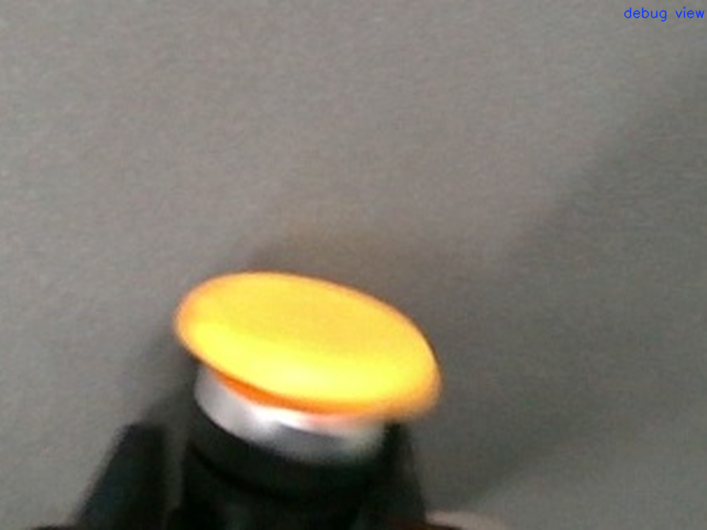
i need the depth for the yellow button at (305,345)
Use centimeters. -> 13.4
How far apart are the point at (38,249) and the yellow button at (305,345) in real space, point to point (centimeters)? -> 5.2
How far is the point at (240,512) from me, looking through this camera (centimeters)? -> 13.5
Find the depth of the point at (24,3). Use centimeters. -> 14.1
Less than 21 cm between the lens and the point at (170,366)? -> yes
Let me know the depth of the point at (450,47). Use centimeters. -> 14.7
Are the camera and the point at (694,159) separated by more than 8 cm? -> yes
